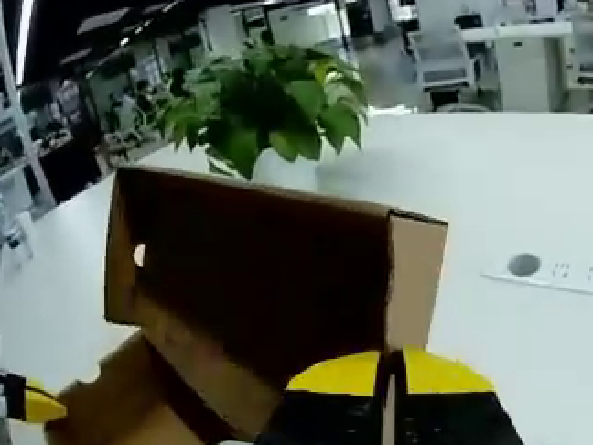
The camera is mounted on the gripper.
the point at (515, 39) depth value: 2.38 meters.
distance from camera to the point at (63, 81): 4.95 meters.
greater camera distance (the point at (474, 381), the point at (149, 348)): The point at (149, 348).
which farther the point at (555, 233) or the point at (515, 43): The point at (515, 43).
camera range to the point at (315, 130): 0.63 meters.
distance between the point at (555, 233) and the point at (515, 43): 2.75 meters.
